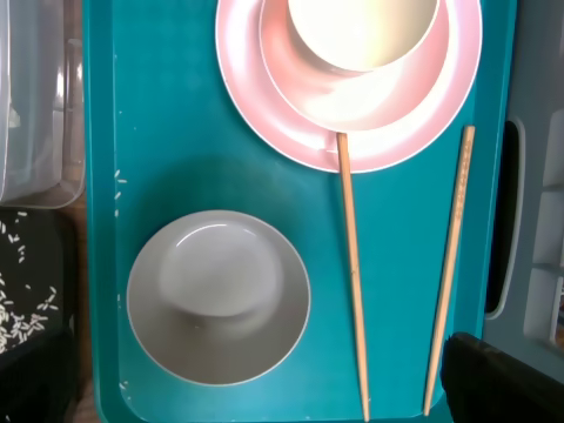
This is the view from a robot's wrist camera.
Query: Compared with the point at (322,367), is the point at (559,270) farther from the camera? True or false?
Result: False
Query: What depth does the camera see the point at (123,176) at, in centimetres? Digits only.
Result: 27.5
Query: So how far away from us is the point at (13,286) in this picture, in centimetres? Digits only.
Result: 27.4
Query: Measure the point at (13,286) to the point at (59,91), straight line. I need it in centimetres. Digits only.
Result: 14.9
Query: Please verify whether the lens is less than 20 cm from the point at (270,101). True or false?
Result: False
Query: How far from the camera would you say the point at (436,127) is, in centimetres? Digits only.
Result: 28.0
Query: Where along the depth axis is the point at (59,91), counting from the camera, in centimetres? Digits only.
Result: 25.6
